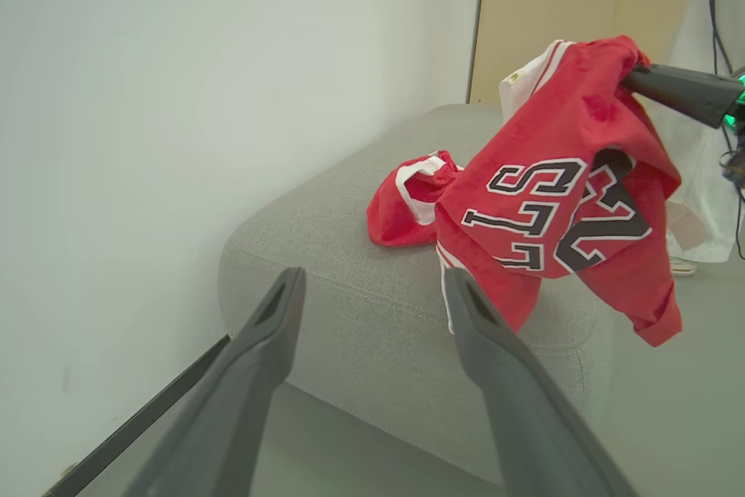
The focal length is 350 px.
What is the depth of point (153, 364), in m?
0.572
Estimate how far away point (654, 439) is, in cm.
56.5
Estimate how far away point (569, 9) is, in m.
1.436
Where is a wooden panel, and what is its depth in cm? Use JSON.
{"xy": [555, 15], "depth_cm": 145.2}
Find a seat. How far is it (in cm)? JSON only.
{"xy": [325, 267], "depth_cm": 44.2}
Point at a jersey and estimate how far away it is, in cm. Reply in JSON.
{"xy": [555, 195], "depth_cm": 20.8}
